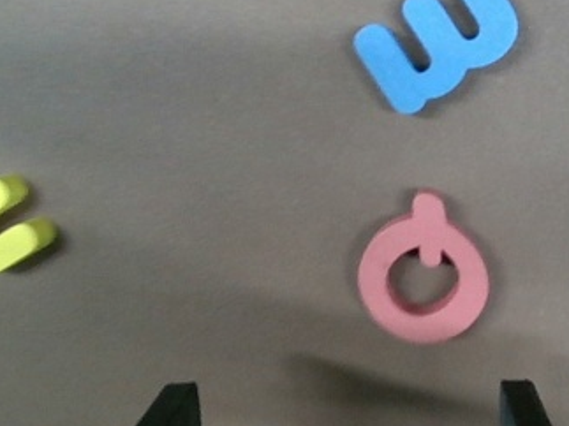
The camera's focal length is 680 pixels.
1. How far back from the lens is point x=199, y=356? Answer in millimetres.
202
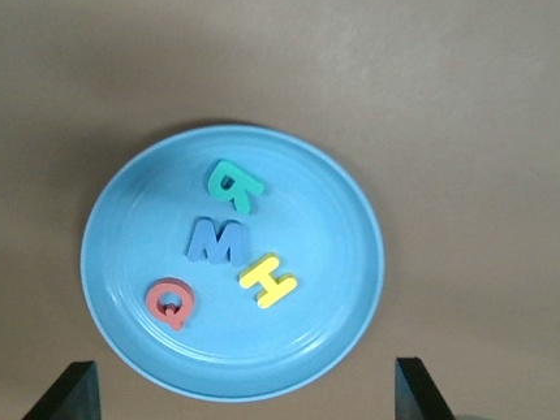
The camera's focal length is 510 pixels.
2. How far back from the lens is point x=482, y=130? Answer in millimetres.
337
